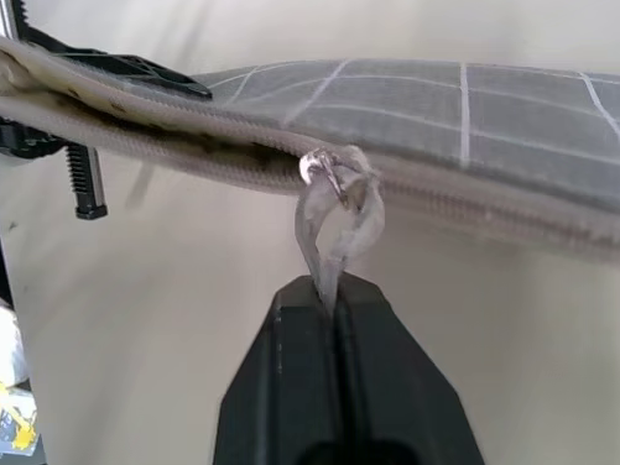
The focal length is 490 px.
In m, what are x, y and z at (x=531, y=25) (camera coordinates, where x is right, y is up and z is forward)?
(0.102, 0.096, 0.231)

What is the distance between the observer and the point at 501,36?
0.23m

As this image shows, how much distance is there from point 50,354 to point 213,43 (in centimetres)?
22.5

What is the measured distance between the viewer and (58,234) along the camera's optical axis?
0.29m

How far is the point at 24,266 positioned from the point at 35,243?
0.02 metres

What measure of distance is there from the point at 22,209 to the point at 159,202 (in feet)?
0.40

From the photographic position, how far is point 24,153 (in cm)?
19.0

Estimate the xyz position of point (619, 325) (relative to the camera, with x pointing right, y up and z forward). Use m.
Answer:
(0.092, -0.028, 0.145)

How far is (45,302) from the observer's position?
26.0 centimetres

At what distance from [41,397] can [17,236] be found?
0.412 ft

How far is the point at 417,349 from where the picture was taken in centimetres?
7.1

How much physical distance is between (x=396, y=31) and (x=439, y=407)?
0.24m

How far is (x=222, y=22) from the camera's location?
35.0 centimetres

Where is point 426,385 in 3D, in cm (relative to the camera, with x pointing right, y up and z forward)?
(1.5, -2.0, 6.5)

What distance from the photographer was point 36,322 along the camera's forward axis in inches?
9.97

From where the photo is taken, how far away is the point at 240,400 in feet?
0.21

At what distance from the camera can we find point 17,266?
287 millimetres
